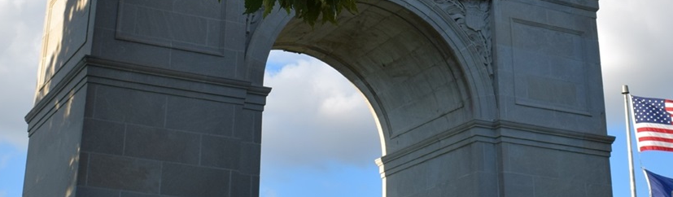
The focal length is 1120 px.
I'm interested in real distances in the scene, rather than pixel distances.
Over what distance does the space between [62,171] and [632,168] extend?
15.7 m

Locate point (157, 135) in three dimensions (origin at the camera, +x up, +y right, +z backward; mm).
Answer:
(-619, -2996, -18825)

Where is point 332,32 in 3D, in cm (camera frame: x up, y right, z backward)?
(145, -9, -2447)

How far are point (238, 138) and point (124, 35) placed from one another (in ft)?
8.64

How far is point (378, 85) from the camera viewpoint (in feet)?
85.4

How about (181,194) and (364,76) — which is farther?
(364,76)

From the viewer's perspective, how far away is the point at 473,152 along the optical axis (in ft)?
73.0

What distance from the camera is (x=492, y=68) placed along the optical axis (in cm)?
2271

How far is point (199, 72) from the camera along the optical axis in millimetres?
19544

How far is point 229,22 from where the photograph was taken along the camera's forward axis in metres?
20.2

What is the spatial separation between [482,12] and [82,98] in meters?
8.77

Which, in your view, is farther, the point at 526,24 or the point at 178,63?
the point at 526,24

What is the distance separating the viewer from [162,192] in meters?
18.5

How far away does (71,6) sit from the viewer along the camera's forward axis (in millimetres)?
20949

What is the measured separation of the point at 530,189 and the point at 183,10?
24.9 ft

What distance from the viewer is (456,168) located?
75.1 feet

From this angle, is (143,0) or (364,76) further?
(364,76)

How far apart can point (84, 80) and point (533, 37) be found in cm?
956

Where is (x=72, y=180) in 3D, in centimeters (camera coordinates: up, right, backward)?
(-131, -424, -1812)

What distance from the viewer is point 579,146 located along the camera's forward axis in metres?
22.8

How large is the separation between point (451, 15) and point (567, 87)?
2.92m
